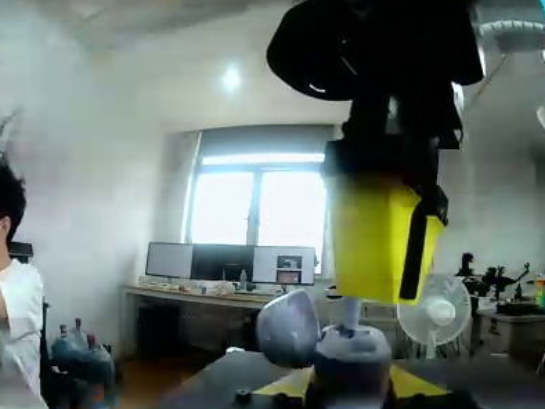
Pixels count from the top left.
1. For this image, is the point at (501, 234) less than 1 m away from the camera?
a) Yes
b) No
b
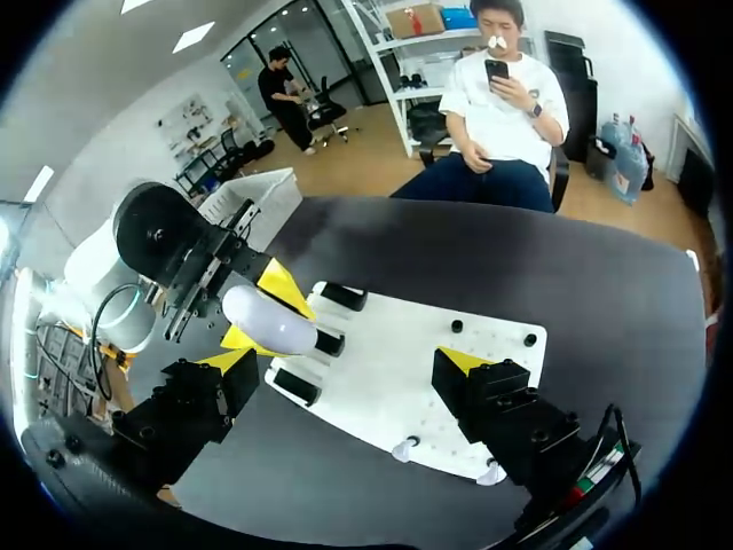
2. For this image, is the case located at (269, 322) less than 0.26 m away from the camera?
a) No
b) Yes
b
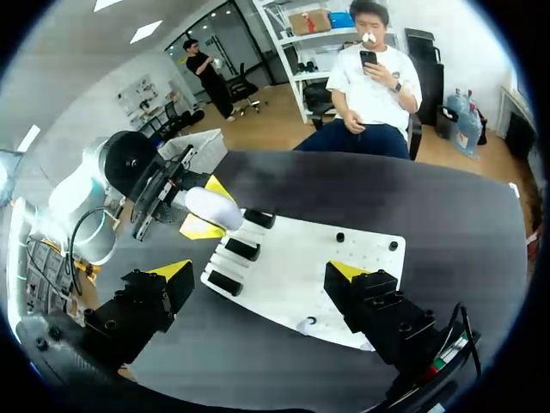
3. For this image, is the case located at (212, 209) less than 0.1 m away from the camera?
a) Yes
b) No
b
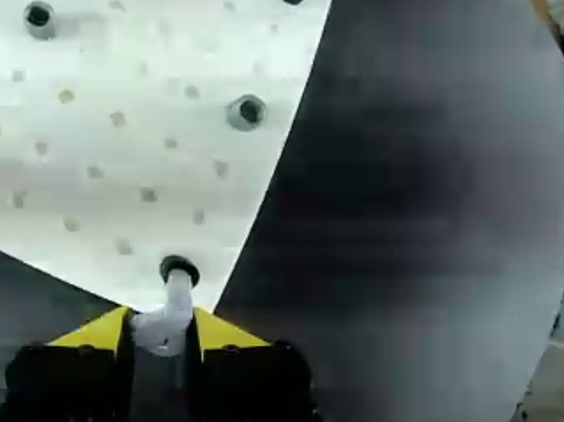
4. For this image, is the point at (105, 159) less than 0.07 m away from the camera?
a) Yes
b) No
b
